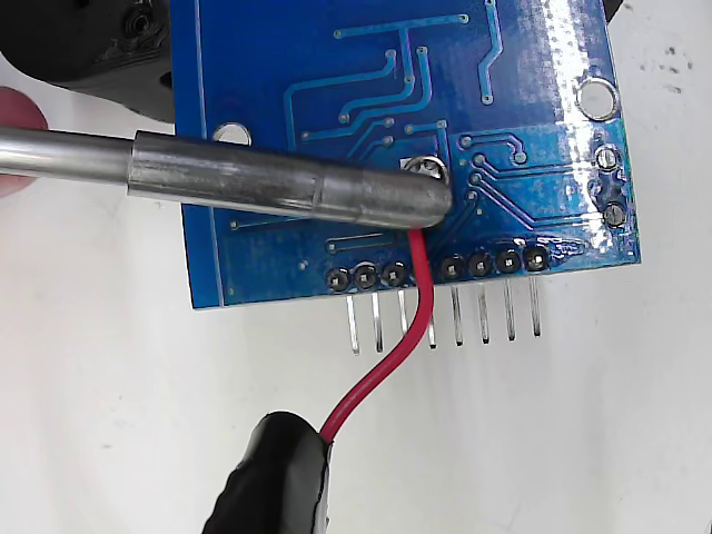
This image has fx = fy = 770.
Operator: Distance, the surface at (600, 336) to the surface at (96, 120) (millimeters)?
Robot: 174
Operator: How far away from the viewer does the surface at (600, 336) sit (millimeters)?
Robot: 218
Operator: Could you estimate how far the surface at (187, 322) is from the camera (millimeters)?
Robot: 233
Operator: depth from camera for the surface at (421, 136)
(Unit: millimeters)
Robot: 141
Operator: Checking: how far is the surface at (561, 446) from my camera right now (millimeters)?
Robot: 221
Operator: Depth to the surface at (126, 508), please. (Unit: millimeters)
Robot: 238
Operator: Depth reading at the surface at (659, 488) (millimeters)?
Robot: 217
